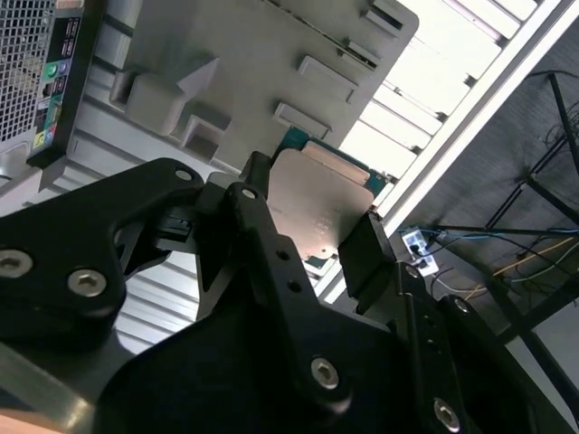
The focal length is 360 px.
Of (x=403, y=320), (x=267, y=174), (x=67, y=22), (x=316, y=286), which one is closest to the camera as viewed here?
(x=403, y=320)

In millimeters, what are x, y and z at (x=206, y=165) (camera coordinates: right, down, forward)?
(-88, -53, 386)

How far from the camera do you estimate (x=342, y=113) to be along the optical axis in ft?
1.131

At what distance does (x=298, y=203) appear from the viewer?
0.143m

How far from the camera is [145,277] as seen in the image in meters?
0.469

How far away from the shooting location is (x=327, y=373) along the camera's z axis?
0.063m

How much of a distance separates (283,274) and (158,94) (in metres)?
0.170

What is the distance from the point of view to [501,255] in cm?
142.4

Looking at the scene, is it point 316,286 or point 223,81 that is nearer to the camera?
point 223,81

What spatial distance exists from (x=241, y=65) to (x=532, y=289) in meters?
1.673

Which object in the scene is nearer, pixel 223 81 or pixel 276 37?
pixel 276 37

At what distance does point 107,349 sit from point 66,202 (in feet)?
0.110

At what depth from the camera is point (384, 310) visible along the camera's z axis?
0.346ft

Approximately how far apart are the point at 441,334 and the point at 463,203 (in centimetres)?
138.5

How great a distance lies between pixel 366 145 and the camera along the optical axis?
1.215ft

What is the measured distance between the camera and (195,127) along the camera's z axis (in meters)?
0.333

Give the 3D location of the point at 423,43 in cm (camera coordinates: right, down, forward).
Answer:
(12.3, -15.5, 32.2)

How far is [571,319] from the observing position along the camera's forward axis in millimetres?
1108

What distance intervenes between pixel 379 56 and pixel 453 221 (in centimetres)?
119.1

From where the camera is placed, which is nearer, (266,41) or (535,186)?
(266,41)

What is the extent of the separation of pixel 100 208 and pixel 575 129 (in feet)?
4.894

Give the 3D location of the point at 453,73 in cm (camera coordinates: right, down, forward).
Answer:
(15.6, -13.3, 33.4)

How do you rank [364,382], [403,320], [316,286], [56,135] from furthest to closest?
[316,286], [56,135], [403,320], [364,382]
